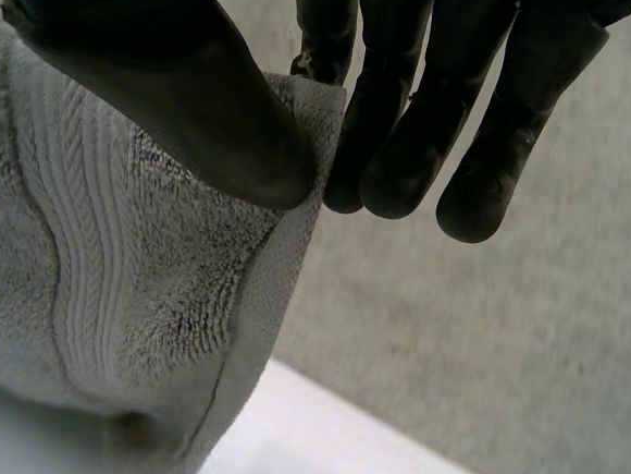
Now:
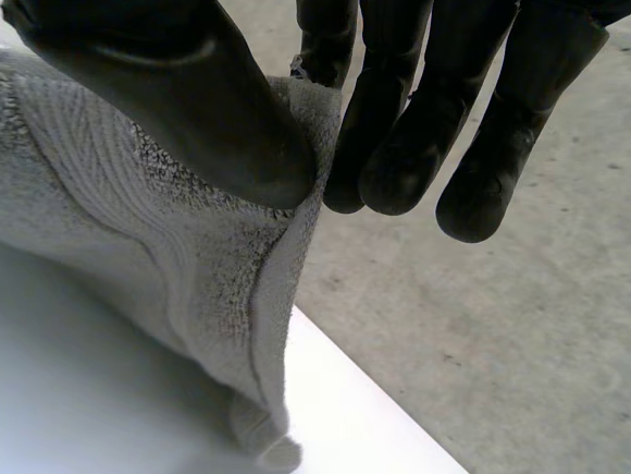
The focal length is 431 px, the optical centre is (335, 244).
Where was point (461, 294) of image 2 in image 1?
[395, 283]
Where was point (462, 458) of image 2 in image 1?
[431, 442]
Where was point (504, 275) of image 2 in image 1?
[430, 255]
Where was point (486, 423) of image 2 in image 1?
[445, 402]
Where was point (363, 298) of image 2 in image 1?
[300, 308]
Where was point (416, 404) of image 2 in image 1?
[375, 402]
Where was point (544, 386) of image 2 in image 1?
[490, 352]
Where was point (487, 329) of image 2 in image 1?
[426, 311]
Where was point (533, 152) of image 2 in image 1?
hidden
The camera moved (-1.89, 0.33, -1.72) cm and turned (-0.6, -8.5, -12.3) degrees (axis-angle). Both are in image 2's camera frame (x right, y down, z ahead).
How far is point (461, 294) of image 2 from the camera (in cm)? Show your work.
Match in image 1: (395, 283)
Lens distortion: small
Without the rotation = (395, 283) rotated by (0.6, 8.5, 12.3) degrees = (452, 299)
Parallax in x = 452 − 461 = -9 px, too small to triangulate
Depth by eye ≈ 61.7 cm
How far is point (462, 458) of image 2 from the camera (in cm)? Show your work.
Match in image 1: (431, 442)
Lens distortion: small
Without the rotation = (431, 442) rotated by (0.6, 8.5, 12.3) degrees = (453, 467)
Parallax in x = 453 − 462 = -9 px, too small to triangulate
Depth by eye ≈ 62.6 cm
